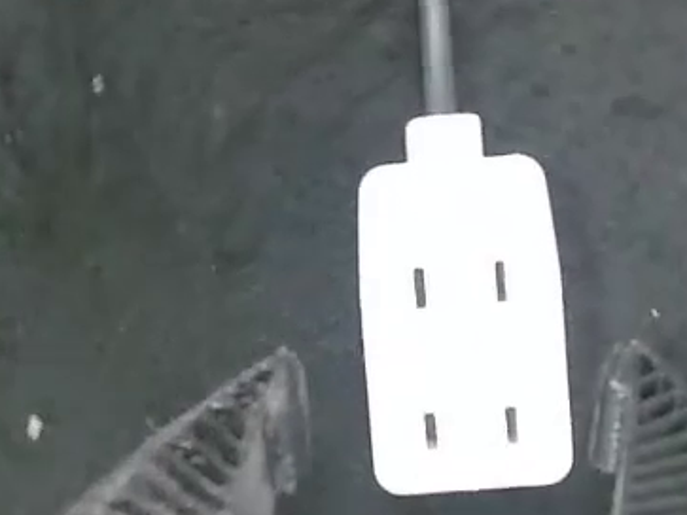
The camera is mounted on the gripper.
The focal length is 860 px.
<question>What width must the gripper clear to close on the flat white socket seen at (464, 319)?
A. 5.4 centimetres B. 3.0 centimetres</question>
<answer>B</answer>
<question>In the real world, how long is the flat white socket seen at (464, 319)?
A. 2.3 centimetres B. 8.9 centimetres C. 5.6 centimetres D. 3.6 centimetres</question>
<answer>C</answer>
